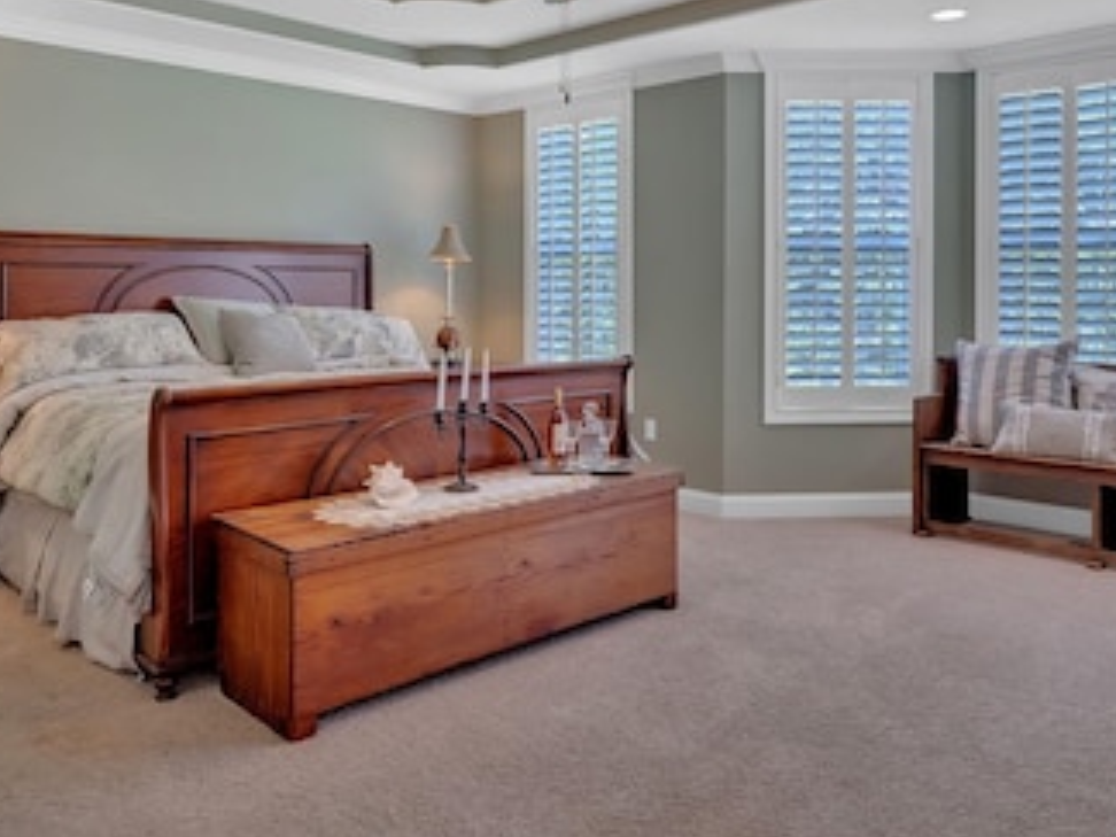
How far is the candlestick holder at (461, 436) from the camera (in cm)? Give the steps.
Opposite edges: (458, 398), (468, 494)
Actual size ≈ 33.0 cm
Apparent size = √((468 - 458)² + (494 - 398)²) = 97 px
Focal length ≈ 1010 px
Depth = focal length · actual size / apparent size = 1010 · 33.0 / 97 = 343.6 cm
